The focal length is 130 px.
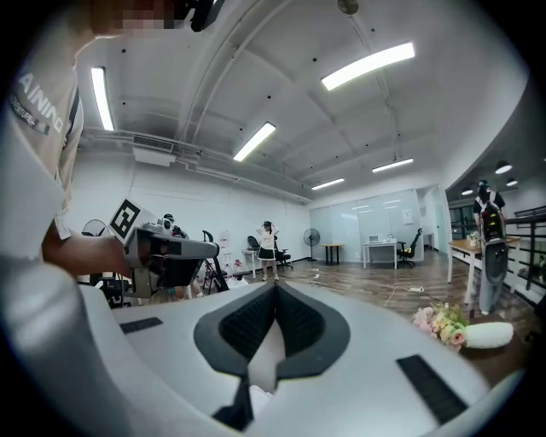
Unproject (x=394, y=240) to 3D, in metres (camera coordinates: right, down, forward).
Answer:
(3.551, 0.642, 3.014)

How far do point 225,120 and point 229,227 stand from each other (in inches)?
110.69

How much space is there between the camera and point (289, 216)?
18.059 feet

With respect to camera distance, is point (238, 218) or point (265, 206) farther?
point (265, 206)

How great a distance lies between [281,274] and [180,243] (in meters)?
4.017

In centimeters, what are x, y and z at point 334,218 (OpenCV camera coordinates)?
(246.4, 0.5, 509.7)

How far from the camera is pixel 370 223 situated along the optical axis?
395.9 centimetres

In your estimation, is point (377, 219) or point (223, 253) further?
point (377, 219)

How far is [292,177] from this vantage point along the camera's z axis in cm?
538.2

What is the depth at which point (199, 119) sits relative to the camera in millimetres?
2146

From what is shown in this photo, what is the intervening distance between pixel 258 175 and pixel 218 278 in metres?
3.805

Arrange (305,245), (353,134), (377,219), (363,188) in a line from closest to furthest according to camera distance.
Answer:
(353,134) < (377,219) < (363,188) < (305,245)

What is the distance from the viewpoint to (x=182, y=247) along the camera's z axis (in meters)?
0.160

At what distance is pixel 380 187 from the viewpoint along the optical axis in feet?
12.457

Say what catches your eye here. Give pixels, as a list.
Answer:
- flowers [439, 324]

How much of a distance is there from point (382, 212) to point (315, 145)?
3.196 meters

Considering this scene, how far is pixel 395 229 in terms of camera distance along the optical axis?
3291 millimetres

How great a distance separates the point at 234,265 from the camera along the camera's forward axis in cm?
324.6
